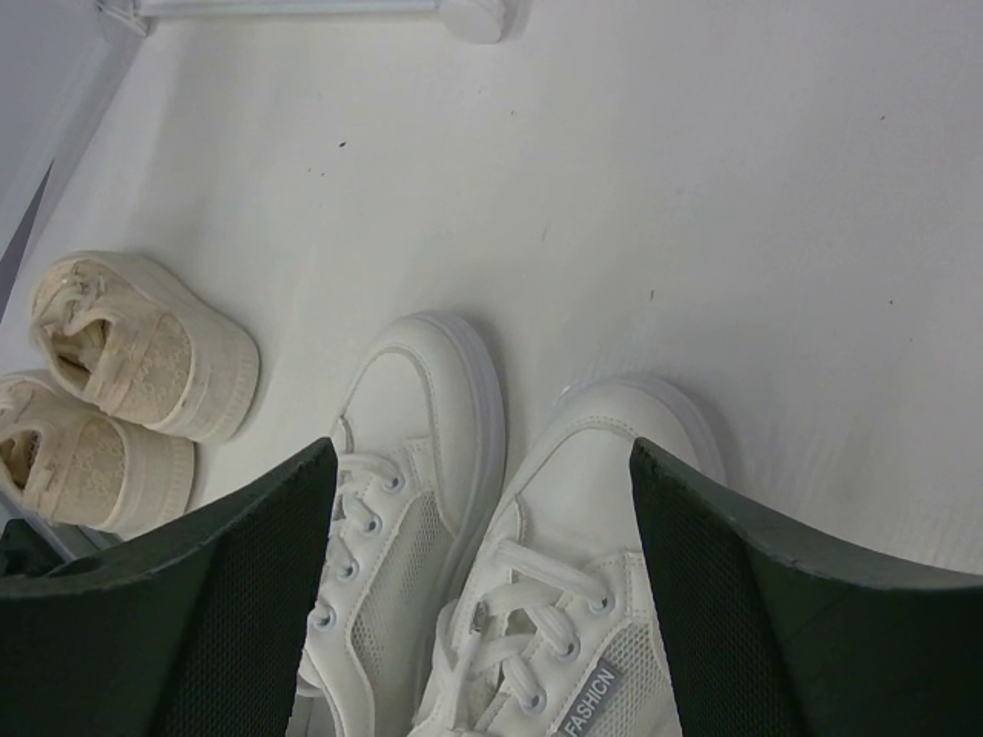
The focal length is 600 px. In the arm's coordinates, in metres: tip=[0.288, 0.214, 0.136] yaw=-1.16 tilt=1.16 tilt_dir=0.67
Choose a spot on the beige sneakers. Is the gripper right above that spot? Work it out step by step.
Beige sneakers: pixel (146, 353)
Going straight down, the gripper lands at: (597, 469)
Offset right in the picture ≈ -0.259 m
Offset up in the picture ≈ 0.074 m
Picture right, in the arm's axes = (cos(yaw), sin(yaw)) = (cos(-1.16), sin(-1.16)) = (0.399, -0.917)
Picture up, in the arm's axes = (-sin(yaw), cos(yaw)) = (0.917, 0.399)
Move = offset right × picture right + offset up × picture up = -0.259 × (0.399, -0.917) + 0.074 × (0.917, 0.399) = (-0.035, 0.267) m
Goal = tip + move = (0.288, 0.214) + (-0.035, 0.267) = (0.253, 0.481) m
Distance to move = √((-0.035)² + 0.267²) = 0.269 m
Lined up (within 0.02 m)? 0.269 ≥ 0.02, so no
